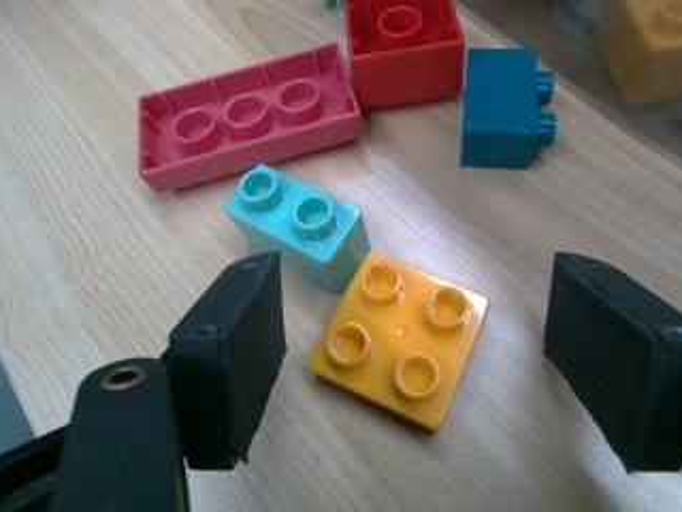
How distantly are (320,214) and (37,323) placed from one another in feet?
0.28

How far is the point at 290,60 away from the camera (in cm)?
14.4

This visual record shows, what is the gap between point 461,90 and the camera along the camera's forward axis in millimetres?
142

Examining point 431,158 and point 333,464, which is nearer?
point 333,464

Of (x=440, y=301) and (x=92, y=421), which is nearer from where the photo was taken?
(x=92, y=421)

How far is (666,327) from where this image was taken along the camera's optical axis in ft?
0.20

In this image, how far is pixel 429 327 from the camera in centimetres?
10.1

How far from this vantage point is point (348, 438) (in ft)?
0.34

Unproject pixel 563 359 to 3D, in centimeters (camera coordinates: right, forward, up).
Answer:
(4.5, 9.0, -2.1)

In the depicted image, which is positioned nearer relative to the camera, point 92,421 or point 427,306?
point 92,421

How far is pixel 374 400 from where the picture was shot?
9.8 centimetres

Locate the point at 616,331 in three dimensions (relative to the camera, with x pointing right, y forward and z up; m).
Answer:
(0.042, 0.067, -0.012)

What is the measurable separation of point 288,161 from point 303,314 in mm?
50

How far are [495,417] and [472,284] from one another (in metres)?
0.03

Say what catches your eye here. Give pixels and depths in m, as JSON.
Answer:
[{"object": "long red brick", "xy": [248, 122], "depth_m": 0.135}, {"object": "red square brick", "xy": [403, 48], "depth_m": 0.132}, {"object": "orange square brick", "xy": [401, 338], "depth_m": 0.101}, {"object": "dark teal brick", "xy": [504, 107], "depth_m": 0.119}, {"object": "light teal brick", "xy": [301, 227], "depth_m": 0.104}]

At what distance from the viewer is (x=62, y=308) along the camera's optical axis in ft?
0.44

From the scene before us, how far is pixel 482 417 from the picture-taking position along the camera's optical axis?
10.0 cm

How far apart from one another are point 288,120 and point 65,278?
0.256 ft
